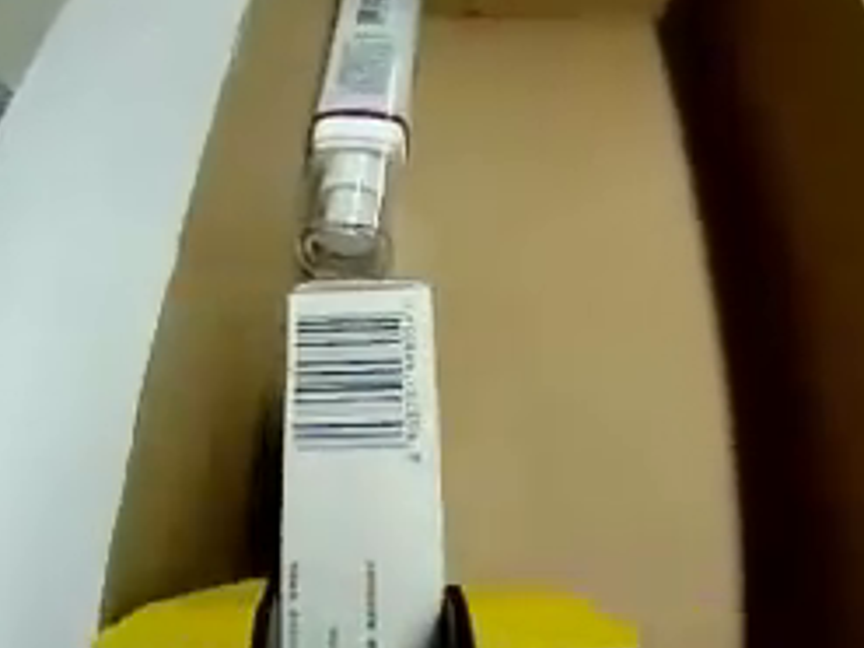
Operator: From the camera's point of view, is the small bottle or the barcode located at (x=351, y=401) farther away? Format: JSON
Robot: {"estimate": "small bottle"}
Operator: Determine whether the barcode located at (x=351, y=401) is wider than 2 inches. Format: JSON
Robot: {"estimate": false}
